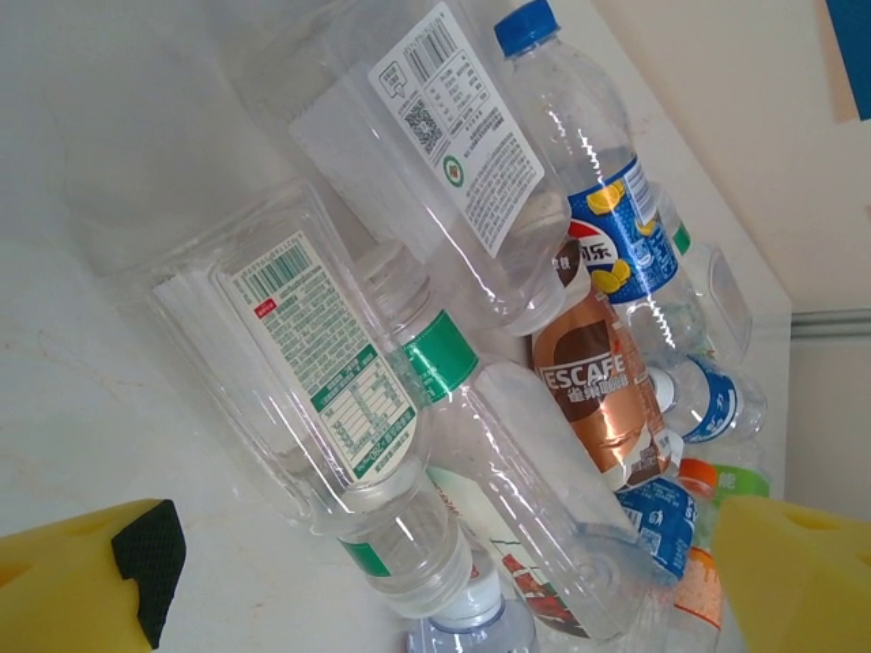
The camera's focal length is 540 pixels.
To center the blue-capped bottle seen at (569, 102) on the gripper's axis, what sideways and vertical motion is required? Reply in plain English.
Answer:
2.7 inches right and 2.2 inches up to line up with the blue-capped bottle seen at (569, 102).
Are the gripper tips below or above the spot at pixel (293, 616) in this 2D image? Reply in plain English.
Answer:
The gripper tips appear above the spot at pixel (293, 616) in the 2D image.
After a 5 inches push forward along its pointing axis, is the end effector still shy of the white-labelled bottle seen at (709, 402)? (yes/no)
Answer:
yes
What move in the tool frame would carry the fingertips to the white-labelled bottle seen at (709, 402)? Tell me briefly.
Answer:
You'd move 6.9 inches right, 4.9 inches down and 8.8 inches forward.
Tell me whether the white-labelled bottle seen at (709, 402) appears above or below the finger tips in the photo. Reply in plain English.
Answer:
The white-labelled bottle seen at (709, 402) appears above the finger tips in the photo.
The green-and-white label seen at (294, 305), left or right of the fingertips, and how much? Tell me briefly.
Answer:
Around 1.6 inches left.
